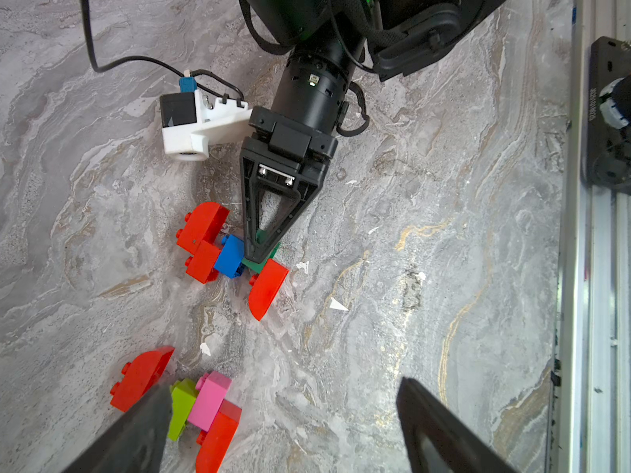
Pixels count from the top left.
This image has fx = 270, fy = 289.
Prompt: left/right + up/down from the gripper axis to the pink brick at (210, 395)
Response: 6.0 centimetres left, 10.9 centimetres down

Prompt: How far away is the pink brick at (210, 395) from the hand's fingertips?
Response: 14.5 centimetres

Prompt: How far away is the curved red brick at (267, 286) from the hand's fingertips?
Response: 13.4 centimetres

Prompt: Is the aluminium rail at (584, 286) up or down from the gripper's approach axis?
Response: down

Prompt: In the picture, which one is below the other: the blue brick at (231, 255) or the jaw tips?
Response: the jaw tips

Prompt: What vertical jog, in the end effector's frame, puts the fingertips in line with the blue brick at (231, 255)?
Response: 2.4 centimetres down

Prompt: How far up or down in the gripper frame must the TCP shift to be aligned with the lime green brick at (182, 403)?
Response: 11.3 centimetres down

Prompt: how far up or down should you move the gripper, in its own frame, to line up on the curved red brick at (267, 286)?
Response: 4.6 centimetres down

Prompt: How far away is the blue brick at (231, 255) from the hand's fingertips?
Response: 14.7 centimetres

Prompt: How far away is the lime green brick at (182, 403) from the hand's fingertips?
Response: 15.6 centimetres

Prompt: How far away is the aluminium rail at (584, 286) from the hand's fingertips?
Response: 36.7 centimetres

